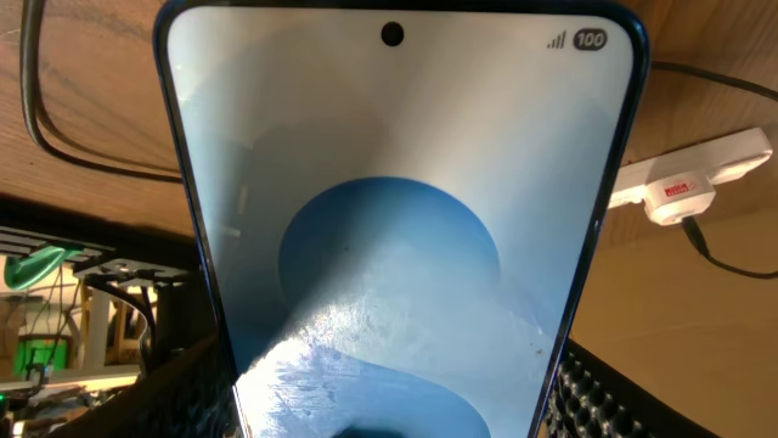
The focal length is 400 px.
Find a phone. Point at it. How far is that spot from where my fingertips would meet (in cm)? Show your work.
Where the fingertips would meet: pixel (388, 359), depth ~ 9.5 cm
Phone: pixel (401, 129), depth ~ 6.3 cm
Ahead = object depth - fingertip depth = 6.3 - 9.5 = -3.2 cm
Right of the fingertips ~ 0.2 cm
Down from the fingertips ~ -4.8 cm
Distance = sqrt(ahead**2 + right**2 + down**2) = sqrt((-3.2)**2 + 0.2**2 + (-4.8)**2) = 5.8 cm
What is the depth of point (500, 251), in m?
0.071
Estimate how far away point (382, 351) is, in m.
0.084
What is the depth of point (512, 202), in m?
0.067
